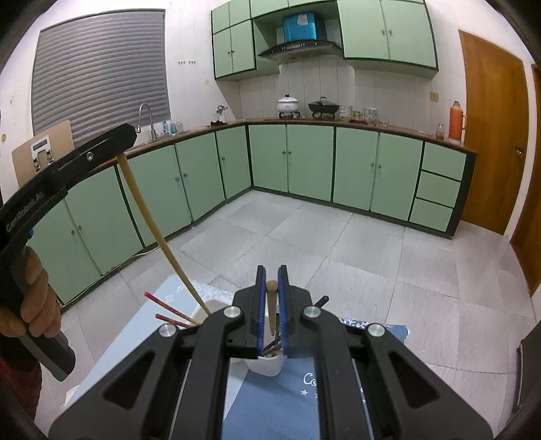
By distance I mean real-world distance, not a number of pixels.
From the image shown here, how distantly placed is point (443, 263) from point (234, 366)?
1.53 m

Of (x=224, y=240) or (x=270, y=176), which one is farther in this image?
(x=270, y=176)

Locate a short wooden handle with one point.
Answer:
(272, 305)

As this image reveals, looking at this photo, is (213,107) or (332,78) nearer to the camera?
(332,78)

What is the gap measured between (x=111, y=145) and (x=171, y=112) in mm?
2190

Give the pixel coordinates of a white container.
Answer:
(216, 306)

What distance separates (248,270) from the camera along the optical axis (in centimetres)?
126.3

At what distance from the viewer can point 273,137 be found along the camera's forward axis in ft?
6.18

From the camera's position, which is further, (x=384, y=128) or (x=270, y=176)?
(x=270, y=176)

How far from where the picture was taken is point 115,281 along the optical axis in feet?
3.80

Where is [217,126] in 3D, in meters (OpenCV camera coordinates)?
(-0.511, -0.902, 1.775)

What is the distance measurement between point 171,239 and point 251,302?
1724 millimetres

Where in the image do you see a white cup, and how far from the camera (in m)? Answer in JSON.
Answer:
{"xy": [267, 367], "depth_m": 0.269}

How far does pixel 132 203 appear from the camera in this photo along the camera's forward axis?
1.24 metres

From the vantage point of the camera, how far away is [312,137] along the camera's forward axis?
1.66 m

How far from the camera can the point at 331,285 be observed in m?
1.11

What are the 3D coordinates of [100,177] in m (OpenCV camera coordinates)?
(-1.114, -0.282, 0.983)

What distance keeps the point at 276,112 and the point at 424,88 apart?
1726 millimetres

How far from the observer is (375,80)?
4.852 feet

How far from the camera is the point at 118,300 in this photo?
40.03 inches

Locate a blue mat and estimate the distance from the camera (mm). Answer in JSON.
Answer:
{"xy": [271, 399], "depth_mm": 259}
